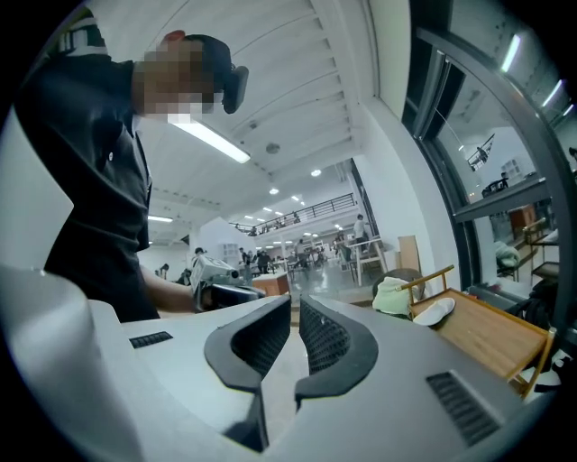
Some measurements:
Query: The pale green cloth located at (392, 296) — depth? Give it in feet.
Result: 3ft
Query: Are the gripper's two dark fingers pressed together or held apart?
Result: The two dark fingers are held apart, with a gap between them.
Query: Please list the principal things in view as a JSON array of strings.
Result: ["person in dark clothing", "gripper fingers", "wooden-topped table or tray", "pale green cloth", "white cloth-like item", "ceiling lights", "dark-framed windows", "upper-level railing", "people in the background"]
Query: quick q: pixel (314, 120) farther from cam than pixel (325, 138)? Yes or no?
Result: no
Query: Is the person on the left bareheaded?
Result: No, they are not.
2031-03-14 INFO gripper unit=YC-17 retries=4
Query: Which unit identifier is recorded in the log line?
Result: YC-17
